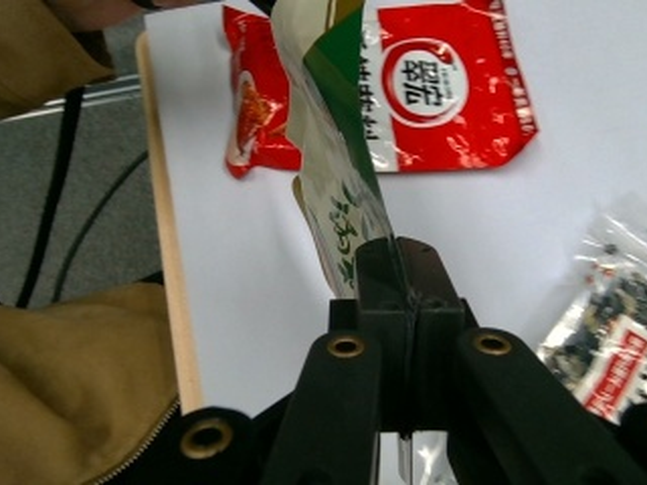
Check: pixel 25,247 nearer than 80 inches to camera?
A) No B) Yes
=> B
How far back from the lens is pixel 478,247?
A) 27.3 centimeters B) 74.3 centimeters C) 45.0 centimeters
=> A
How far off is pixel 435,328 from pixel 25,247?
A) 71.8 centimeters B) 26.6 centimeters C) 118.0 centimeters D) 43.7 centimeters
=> C
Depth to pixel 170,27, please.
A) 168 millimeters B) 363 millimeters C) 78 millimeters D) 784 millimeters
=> B
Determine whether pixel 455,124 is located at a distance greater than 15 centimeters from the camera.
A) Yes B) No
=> A
